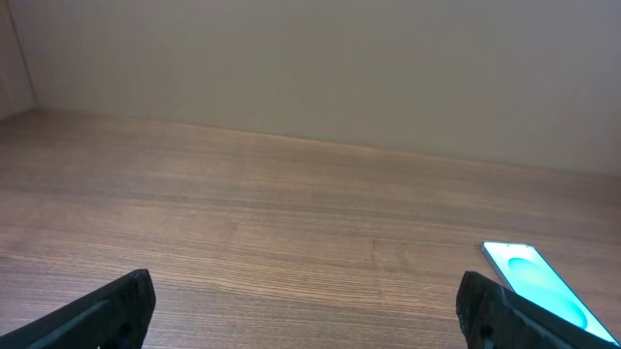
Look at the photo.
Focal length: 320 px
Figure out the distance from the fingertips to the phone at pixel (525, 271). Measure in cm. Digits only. 36.2
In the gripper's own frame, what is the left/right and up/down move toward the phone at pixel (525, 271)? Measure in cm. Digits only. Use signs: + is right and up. (24.3, -18.1)
